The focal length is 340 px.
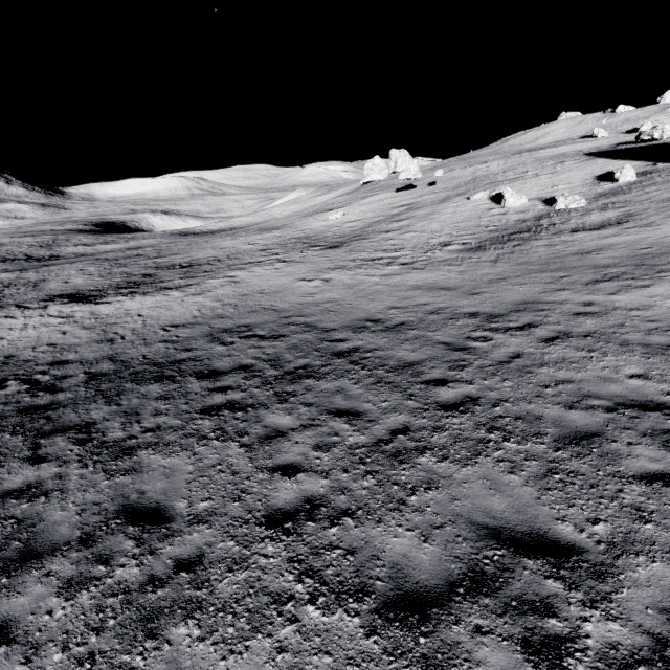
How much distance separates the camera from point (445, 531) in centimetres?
466

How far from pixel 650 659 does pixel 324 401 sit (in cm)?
612

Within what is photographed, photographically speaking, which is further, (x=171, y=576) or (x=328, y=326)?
(x=328, y=326)

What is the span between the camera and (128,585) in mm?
4531

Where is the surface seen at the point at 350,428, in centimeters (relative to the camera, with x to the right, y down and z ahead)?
(32, 197, 704)

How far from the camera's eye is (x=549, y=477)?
17.0 feet

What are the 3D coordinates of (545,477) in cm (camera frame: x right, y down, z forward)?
(327, 222, 520)

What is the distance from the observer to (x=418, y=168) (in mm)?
39875

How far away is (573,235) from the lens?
17.7 m

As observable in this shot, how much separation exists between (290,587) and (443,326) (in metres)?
8.82

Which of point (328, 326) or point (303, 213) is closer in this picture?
point (328, 326)

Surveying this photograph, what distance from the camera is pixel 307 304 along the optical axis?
52.6ft

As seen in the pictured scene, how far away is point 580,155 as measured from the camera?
3503 centimetres

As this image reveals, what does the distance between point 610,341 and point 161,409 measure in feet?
38.3

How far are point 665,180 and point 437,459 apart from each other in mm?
26611

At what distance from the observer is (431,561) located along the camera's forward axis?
430 centimetres

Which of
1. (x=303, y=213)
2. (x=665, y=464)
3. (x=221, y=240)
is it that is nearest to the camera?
(x=665, y=464)

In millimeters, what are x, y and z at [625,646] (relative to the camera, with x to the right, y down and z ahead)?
(2856, 3061, 3293)

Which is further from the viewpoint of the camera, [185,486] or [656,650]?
[185,486]

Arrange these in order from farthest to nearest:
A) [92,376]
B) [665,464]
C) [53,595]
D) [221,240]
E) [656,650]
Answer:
1. [221,240]
2. [92,376]
3. [665,464]
4. [53,595]
5. [656,650]

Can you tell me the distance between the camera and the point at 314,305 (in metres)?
15.7

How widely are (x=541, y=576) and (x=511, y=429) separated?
268 cm

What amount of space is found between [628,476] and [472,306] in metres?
7.94
